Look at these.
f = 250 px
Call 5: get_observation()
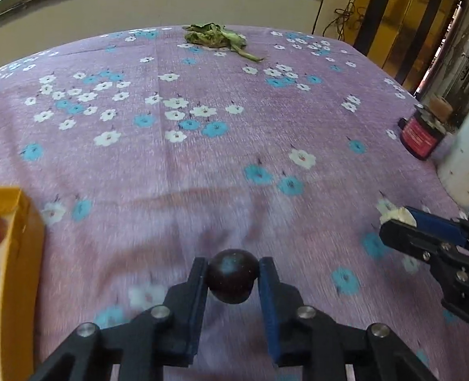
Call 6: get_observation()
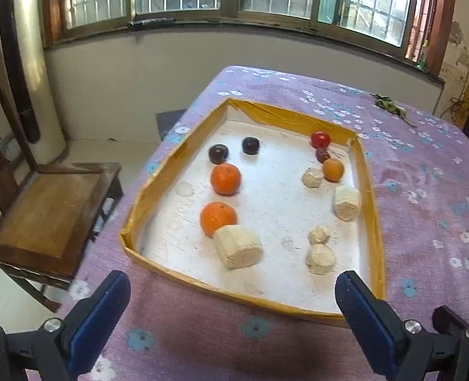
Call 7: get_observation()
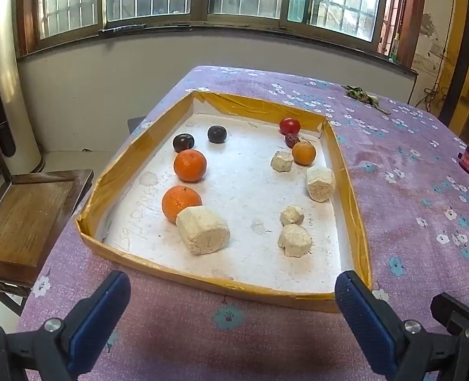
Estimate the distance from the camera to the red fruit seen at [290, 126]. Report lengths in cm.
36.9 cm
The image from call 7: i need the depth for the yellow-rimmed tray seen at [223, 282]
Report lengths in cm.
14.2 cm
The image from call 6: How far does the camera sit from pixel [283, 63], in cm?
123.6 cm
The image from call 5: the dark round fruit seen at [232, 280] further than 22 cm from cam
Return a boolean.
false
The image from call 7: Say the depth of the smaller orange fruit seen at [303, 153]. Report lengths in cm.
31.0 cm
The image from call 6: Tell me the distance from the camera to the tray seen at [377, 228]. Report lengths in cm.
22.0 cm
